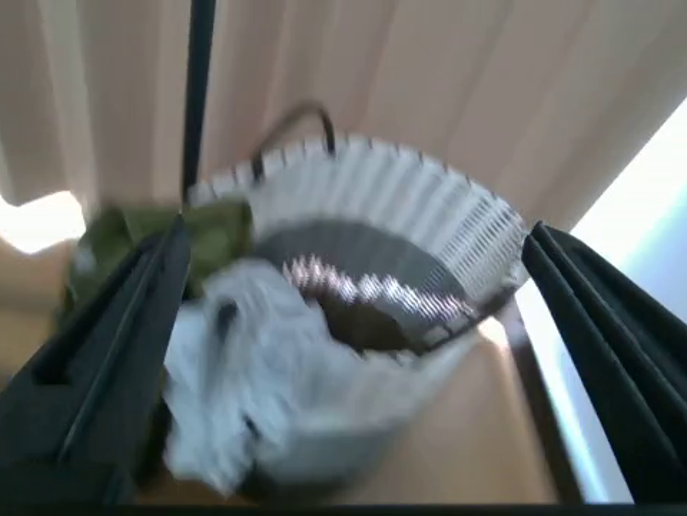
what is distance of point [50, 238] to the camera Maybe 929 millimeters.
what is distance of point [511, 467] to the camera Maybe 904 millimeters.
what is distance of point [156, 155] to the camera Maybe 918 millimeters.
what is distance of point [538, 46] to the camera Maybe 743 millimeters.
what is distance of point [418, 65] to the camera Maybe 798 millimeters.
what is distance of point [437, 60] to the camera Maybe 786 millimeters.
